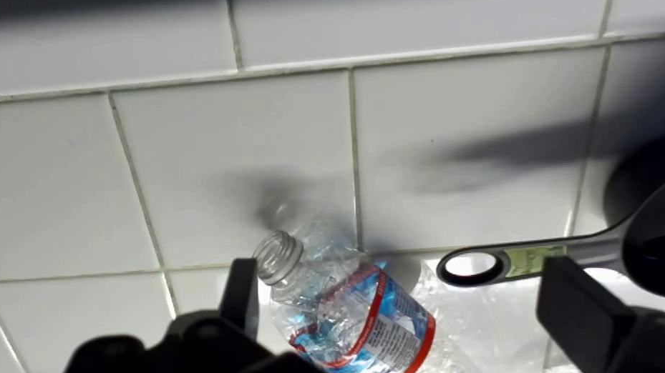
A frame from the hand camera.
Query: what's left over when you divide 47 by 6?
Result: the remainder is 5.
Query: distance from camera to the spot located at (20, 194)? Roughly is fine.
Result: approximately 26 cm
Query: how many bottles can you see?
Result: there's one bottle.
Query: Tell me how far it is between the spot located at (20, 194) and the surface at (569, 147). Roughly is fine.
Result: approximately 27 cm
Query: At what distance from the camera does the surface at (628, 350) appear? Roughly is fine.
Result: approximately 10 cm
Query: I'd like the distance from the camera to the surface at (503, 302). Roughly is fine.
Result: approximately 31 cm
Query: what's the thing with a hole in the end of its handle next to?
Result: it's next to a clear plastic bottle with a blue and red label.
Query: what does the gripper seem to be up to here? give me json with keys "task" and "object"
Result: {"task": "reaching to pick something up", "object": "plastic bottle"}
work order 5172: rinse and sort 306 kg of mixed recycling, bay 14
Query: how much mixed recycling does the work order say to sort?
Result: it says to sort 306 kg of mixed recycling.
